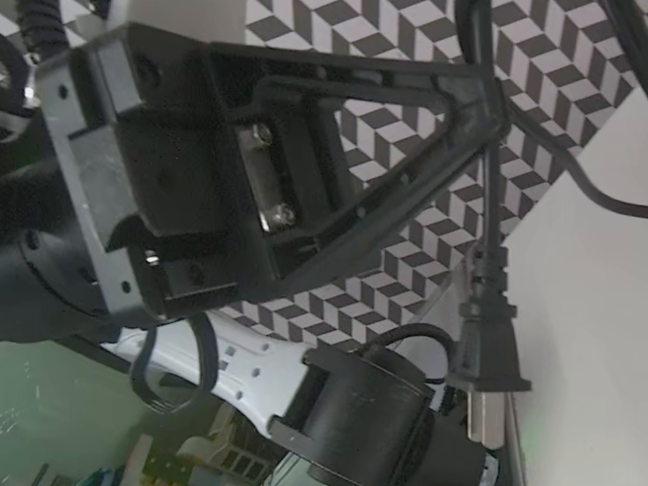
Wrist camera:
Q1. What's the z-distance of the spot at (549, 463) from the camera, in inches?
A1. 13.0 inches

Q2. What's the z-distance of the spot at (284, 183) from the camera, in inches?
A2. 7.3 inches

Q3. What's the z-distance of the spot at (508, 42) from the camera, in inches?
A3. 21.6 inches

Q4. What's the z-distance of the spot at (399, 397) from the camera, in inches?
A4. 14.0 inches

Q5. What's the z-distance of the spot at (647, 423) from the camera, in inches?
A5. 11.0 inches

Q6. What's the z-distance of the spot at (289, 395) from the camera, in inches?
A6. 14.9 inches

